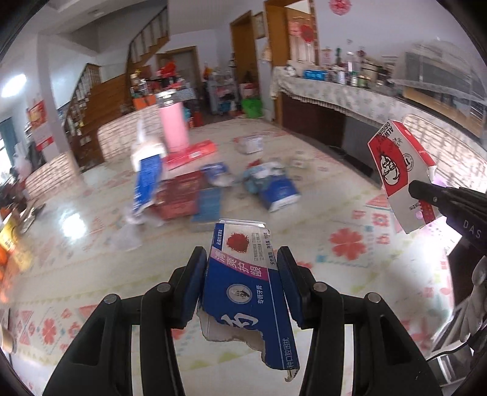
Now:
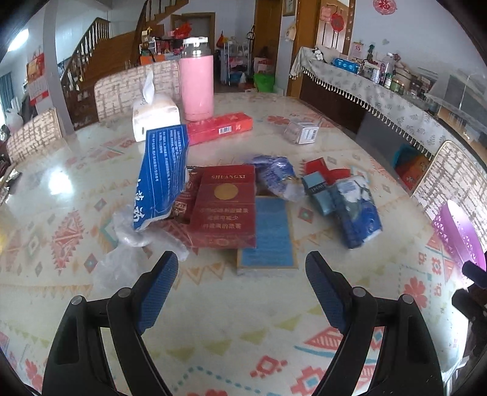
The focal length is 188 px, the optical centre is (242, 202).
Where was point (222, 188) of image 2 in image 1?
[182, 185]
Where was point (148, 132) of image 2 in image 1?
[140, 161]
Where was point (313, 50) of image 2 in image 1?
[284, 68]
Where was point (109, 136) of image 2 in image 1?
[116, 171]
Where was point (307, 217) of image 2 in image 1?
[242, 197]
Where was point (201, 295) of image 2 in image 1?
[170, 244]
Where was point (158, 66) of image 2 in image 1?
[148, 110]
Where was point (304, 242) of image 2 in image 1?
[237, 211]
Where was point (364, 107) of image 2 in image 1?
[337, 109]
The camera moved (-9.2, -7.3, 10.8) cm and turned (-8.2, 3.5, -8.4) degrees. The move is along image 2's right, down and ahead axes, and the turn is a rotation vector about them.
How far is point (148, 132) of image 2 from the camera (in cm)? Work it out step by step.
Same point in image 1: (140, 161)
Lens distortion: too large to triangulate
Depth ~ 17.6 cm
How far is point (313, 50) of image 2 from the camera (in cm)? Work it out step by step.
Same point in image 1: (284, 68)
Lens distortion: too large to triangulate
Depth ~ 114.2 cm
